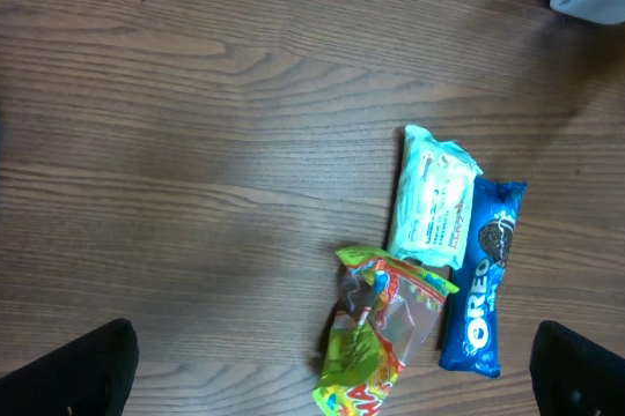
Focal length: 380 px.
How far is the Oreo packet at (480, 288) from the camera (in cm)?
36.4
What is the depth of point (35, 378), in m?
0.067
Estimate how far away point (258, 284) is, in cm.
34.3
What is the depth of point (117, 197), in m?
0.315
